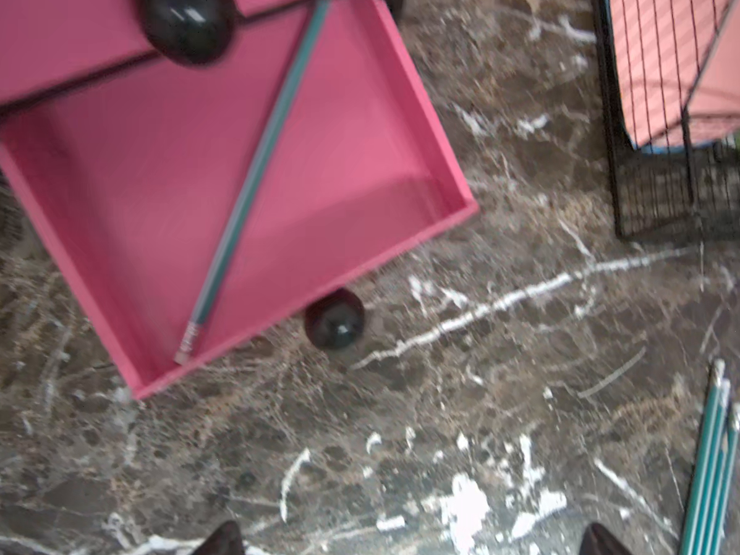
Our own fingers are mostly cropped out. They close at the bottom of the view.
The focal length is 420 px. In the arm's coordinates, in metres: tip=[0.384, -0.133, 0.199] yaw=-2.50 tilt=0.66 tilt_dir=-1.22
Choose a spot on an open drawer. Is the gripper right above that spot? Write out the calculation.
Open drawer: at (120, 185)
Spot straight below the gripper: (348, 439)
Error right in the picture ≈ -0.117 m
Error up in the picture ≈ 0.122 m
Picture right, in the arm's axes = (cos(yaw), sin(yaw)) = (cos(-2.50), sin(-2.50)) = (-0.801, -0.598)
Picture up, in the arm's axes = (-sin(yaw), cos(yaw)) = (0.598, -0.801)
Move = error right × picture right + error up × picture up = -0.117 × (-0.801, -0.598) + 0.122 × (0.598, -0.801) = (0.167, -0.028) m
Goal = tip + move = (0.384, -0.133) + (0.167, -0.028) = (0.551, -0.161) m
Length of the move = √(0.167² + (-0.028)²) = 0.169 m
Lined up (within 0.02 m)? 0.169 ≥ 0.02, so no
